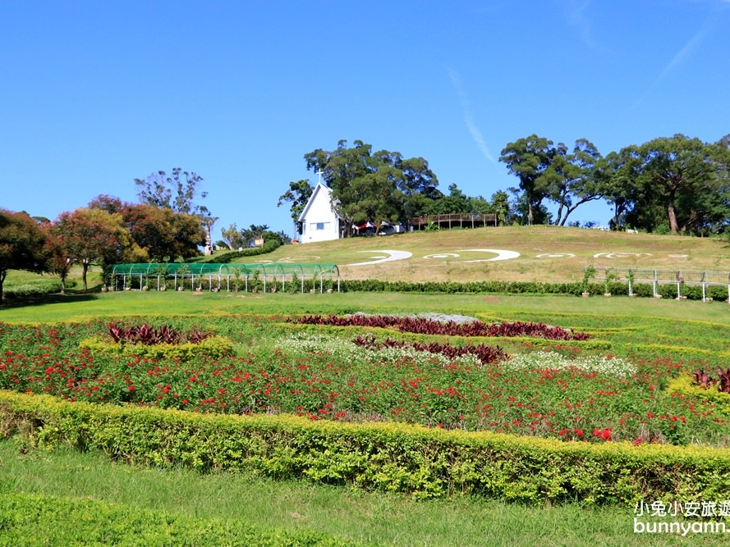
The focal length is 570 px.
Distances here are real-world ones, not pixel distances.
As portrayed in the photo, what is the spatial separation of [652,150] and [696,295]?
3697 centimetres

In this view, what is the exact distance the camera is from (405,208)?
68636 millimetres

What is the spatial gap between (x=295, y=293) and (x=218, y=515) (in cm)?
2788

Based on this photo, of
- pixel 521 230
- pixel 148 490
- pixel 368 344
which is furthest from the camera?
pixel 521 230

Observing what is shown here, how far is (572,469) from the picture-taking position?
5.24 m

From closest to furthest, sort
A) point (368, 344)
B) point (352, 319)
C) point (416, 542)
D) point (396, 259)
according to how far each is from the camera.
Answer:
1. point (416, 542)
2. point (368, 344)
3. point (352, 319)
4. point (396, 259)

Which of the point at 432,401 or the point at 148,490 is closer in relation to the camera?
the point at 148,490

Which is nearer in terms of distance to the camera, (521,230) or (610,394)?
(610,394)

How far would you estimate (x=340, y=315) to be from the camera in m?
18.5

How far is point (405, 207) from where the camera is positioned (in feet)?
224

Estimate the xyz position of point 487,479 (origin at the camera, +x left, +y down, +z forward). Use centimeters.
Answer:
(-117, 196, 541)

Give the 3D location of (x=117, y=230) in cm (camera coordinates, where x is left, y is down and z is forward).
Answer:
(1771, -312, 4151)

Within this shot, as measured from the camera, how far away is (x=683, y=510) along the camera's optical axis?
16.7 ft

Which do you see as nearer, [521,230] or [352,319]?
[352,319]

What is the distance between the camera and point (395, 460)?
563 centimetres

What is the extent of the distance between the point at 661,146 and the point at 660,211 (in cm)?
1312

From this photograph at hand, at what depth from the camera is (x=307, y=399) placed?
275 inches

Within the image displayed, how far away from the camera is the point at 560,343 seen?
1228 centimetres

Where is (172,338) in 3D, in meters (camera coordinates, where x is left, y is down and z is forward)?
(3.73, 1.25, 11.16)

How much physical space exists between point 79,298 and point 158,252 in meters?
18.4

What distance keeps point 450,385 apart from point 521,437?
206cm

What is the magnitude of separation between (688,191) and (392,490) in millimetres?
65793

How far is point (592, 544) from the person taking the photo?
4568mm
